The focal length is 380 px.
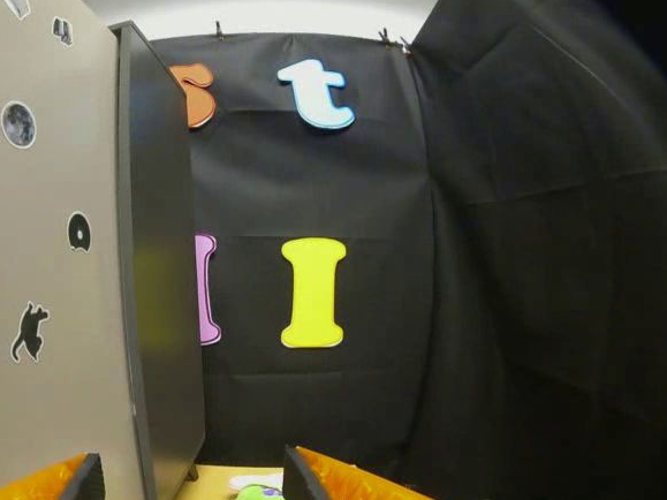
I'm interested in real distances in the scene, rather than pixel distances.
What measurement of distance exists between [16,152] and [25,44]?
124mm

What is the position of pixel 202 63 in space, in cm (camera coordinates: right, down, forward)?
(-29.9, -59.5, 85.5)

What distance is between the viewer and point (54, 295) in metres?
0.227

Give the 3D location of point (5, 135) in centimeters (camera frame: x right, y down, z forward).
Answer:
(-21.7, -10.7, 17.2)

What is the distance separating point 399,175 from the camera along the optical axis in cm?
95.5

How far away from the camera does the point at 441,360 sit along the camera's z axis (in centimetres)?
89.6

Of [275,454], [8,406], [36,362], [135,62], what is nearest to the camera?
[8,406]

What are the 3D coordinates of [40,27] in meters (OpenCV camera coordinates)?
(-0.229, -0.257, 0.202)

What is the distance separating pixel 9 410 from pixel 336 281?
77.4cm

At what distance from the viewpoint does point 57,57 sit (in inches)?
9.23

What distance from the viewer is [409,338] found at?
36.96 inches

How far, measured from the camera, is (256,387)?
82.7 cm

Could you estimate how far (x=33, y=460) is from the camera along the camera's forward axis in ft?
0.515

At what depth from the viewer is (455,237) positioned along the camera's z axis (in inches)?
35.33

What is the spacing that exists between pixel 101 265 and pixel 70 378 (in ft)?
0.455

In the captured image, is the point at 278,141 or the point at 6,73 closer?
the point at 6,73

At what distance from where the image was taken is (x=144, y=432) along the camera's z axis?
13.76 inches

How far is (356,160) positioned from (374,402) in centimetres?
70.4

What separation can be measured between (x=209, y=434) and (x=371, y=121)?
3.371ft

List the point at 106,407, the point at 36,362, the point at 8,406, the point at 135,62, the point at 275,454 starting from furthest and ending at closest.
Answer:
the point at 275,454
the point at 135,62
the point at 106,407
the point at 36,362
the point at 8,406

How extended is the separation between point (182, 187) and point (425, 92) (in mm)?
776

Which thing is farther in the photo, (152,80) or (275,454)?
(275,454)

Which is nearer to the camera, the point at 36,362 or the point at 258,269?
the point at 36,362
